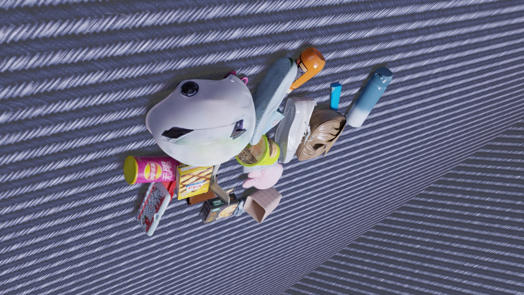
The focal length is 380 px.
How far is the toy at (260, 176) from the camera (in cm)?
130.2
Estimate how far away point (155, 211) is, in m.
1.031
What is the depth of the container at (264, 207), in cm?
140.1
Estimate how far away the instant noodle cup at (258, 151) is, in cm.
112.6
